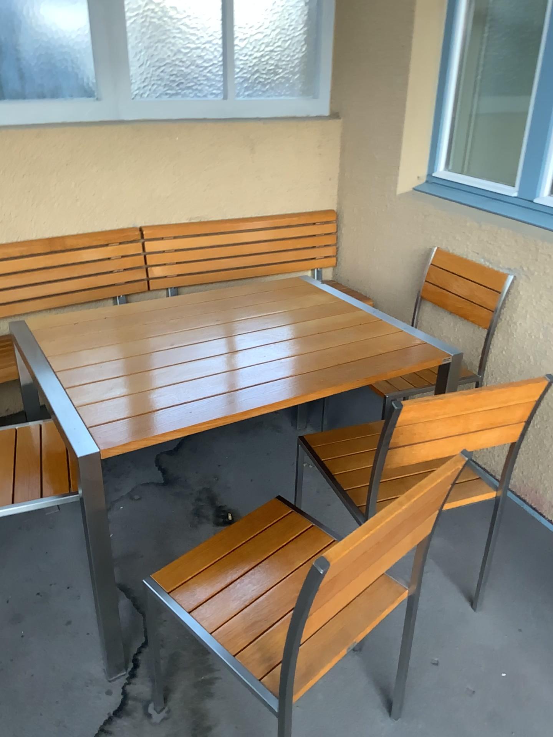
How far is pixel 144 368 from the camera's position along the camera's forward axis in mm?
1758

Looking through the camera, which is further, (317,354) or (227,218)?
(227,218)

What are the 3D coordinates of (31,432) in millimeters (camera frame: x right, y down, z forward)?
(-765, 224, 1914)

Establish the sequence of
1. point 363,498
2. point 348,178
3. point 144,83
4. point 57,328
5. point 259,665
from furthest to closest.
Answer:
1. point 348,178
2. point 144,83
3. point 57,328
4. point 363,498
5. point 259,665

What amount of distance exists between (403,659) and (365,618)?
1.55 ft

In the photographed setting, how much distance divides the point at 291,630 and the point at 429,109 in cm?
238

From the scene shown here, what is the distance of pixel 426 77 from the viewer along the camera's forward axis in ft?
8.75

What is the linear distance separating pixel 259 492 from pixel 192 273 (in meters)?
1.23

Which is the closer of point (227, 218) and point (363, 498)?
point (363, 498)

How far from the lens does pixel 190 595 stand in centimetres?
137

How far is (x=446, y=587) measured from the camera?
200 cm

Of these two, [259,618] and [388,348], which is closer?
[259,618]

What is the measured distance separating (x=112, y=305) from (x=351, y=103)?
1659mm

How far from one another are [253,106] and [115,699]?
104 inches

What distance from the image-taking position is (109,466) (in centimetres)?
249

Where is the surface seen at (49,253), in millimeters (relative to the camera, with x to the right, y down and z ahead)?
(-999, -473, 2689)

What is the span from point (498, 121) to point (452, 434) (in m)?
2.20

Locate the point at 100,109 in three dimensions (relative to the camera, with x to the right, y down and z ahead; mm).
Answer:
(-786, -1132, 2746)

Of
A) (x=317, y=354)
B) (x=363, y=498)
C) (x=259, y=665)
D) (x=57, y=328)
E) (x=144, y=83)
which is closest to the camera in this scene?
(x=259, y=665)

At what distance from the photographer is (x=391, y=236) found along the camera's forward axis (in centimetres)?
295

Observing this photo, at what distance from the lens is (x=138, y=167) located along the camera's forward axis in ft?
9.31

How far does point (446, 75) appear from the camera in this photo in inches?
111

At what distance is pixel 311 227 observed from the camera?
10.9 feet
